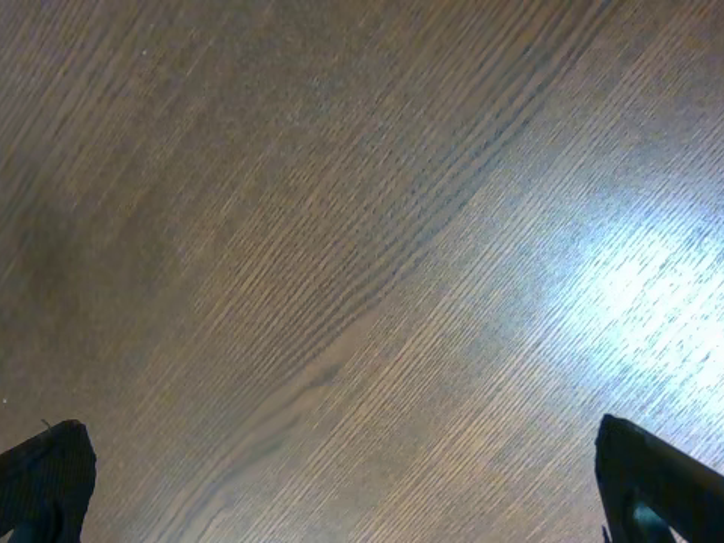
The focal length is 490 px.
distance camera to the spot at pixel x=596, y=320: 26 centimeters.
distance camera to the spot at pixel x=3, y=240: 24 centimeters.
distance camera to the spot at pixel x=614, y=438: 9 centimeters.
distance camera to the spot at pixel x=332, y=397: 26 centimeters.
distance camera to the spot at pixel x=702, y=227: 26 centimeters.
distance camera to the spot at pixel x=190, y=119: 23 centimeters.
